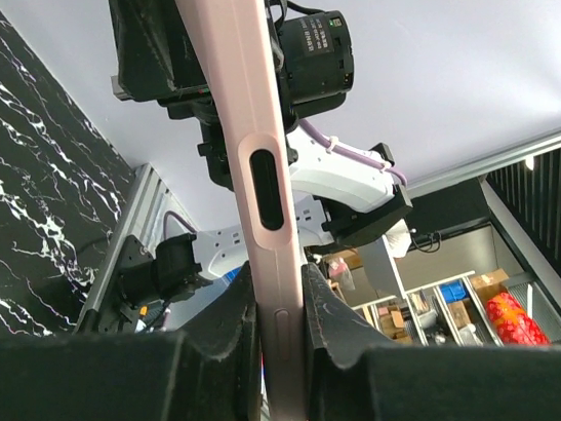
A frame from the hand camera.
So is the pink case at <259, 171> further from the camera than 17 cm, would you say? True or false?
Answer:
False.
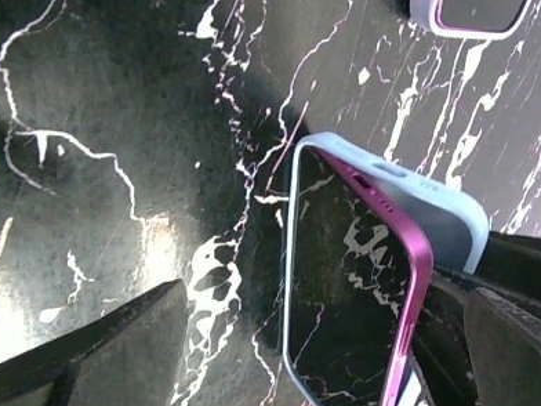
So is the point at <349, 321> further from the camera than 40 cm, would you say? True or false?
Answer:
False.
